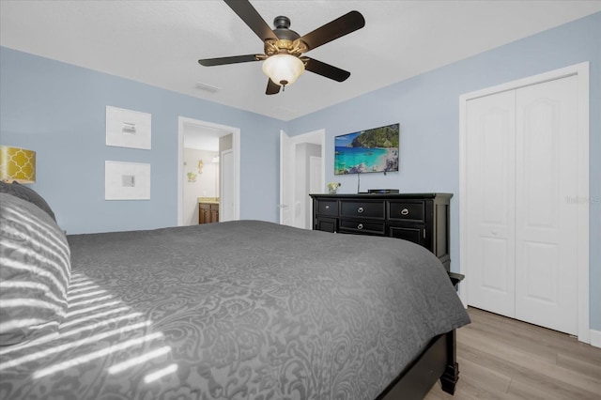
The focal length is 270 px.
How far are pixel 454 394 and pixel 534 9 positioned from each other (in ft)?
9.33

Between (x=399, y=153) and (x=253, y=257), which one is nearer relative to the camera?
(x=253, y=257)

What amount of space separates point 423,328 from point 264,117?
4.25m

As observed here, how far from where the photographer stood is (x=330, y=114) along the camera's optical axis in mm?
4258

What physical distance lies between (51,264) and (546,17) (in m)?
3.45

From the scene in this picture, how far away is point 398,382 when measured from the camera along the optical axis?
1022mm

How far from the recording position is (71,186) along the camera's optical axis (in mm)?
2990

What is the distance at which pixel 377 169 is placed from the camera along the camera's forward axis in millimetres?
3547

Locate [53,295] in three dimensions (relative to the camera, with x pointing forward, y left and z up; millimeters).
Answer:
(558, 519, -200)

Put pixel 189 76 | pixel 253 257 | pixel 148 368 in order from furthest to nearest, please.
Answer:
pixel 189 76
pixel 253 257
pixel 148 368

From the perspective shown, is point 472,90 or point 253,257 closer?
point 253,257

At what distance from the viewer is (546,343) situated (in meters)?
2.07

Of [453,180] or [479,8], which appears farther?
[453,180]

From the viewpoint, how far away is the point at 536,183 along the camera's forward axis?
7.85 ft

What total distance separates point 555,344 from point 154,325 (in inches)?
112

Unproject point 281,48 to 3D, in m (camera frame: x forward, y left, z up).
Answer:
(1.89, 0.14, 1.08)

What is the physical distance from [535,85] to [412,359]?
271 cm

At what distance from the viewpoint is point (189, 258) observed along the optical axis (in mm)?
1119

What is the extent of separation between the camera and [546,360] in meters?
1.84

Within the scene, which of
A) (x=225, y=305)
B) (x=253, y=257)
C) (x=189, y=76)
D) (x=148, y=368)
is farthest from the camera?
(x=189, y=76)

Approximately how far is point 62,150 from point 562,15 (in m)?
4.91

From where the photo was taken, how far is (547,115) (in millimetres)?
2334

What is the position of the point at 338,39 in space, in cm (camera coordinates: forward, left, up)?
(250, -36, 150)
